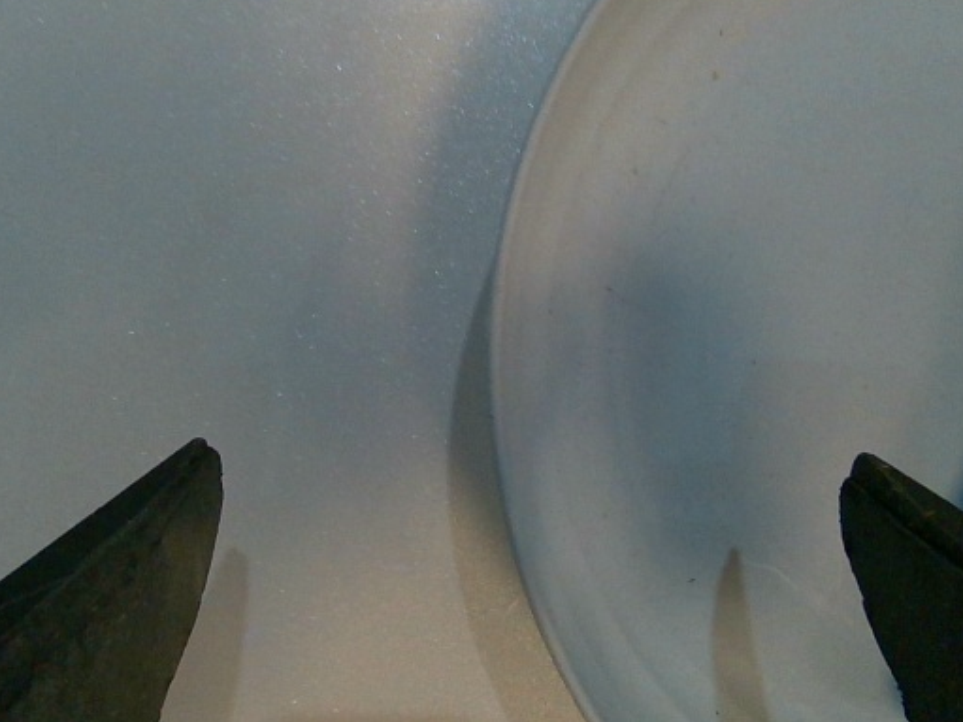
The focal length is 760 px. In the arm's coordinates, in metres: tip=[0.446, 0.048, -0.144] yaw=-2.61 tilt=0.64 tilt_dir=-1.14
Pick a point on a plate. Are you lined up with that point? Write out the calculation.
Plate: pixel (781, 264)
Going straight down, the gripper lands at: (495, 457)
Error right in the picture ≈ 0.048 m
Error up in the picture ≈ 0.034 m
Picture right, in the arm's axes = (cos(yaw), sin(yaw)) = (cos(-2.61), sin(-2.61)) = (-0.862, -0.507)
Picture up, in the arm's axes = (-sin(yaw), cos(yaw)) = (0.507, -0.862)
Move = error right · picture right + error up · picture up = 0.048 · (-0.862, -0.507) + 0.034 · (0.507, -0.862) = (-0.024, -0.054) m
Target = tip + move = (0.446, 0.048) + (-0.024, -0.054) = (0.422, -0.006) m
Distance to move = √((-0.024)² + (-0.054)²) = 0.059 m
Lined up (within 0.02 m)? 0.059 ≥ 0.02, so no
